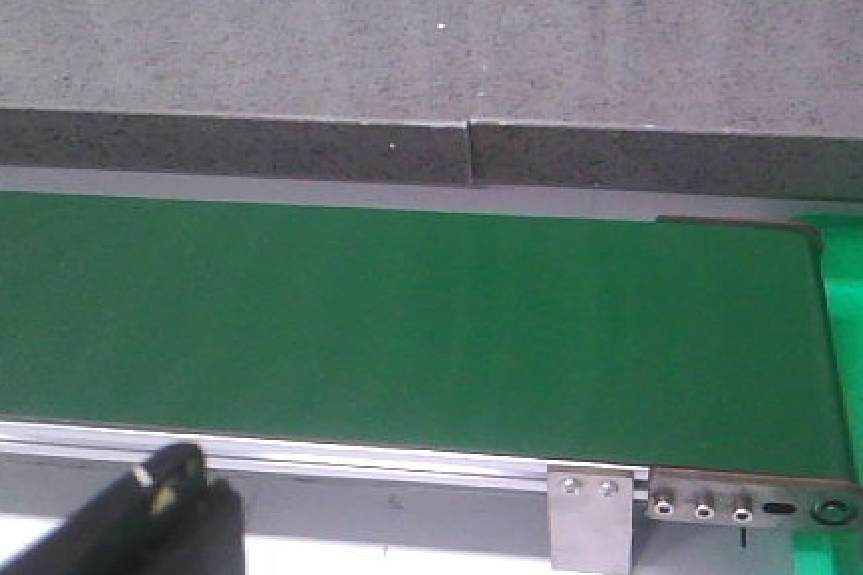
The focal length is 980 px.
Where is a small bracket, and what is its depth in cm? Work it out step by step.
Location: (591, 496)
Endpoints: (549, 519), (633, 519)
Apparent size = 633 - 549 = 84 px
Physical size ≈ 3.3 cm
Depth = focal length × physical size / apparent size = 980 × 3.3 / 84 = 38.5 cm
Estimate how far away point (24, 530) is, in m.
0.45
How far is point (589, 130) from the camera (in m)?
0.52
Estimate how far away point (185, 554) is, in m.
0.10
